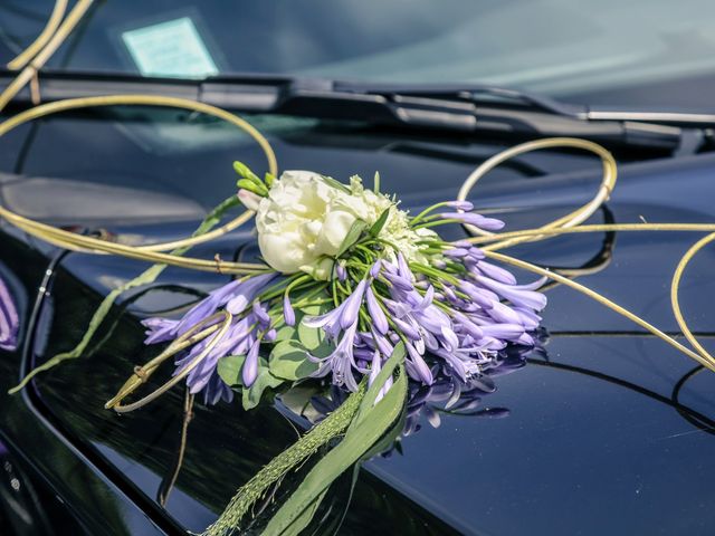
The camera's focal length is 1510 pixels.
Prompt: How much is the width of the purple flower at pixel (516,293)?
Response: Probably around 1.2 centimetres.

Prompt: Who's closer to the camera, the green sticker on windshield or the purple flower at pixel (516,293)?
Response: The purple flower is nearer.

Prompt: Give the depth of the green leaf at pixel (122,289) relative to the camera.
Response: 108.8 centimetres.

